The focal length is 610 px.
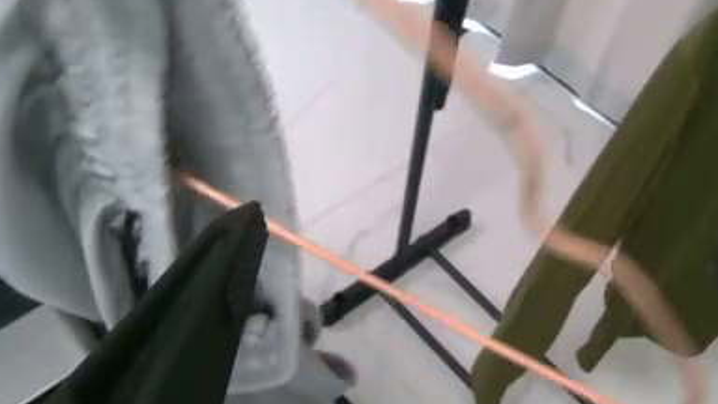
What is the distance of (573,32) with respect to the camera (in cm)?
154.4

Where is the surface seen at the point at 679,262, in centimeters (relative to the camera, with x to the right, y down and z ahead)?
(33.7, 6.3, 59.3)

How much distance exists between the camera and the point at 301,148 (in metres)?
1.468

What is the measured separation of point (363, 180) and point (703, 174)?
3.172 feet

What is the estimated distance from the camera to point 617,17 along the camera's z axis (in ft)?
4.603

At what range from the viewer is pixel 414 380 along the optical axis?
1127mm

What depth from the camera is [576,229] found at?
19.78 inches

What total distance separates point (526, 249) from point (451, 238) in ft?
0.563

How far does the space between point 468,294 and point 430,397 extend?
0.241m

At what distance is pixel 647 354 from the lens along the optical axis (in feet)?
3.842

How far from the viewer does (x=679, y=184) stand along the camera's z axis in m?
0.512

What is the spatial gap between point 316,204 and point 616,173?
3.187 ft

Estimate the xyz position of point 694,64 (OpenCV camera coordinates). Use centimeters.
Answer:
(21.5, -8.9, 36.5)

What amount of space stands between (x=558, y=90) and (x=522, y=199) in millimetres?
407

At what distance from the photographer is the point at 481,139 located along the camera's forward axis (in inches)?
59.61

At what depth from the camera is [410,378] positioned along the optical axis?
3.705 ft

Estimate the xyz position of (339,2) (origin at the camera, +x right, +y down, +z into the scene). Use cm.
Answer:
(-4.9, -57.2, 180.3)

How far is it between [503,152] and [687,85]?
112.8cm
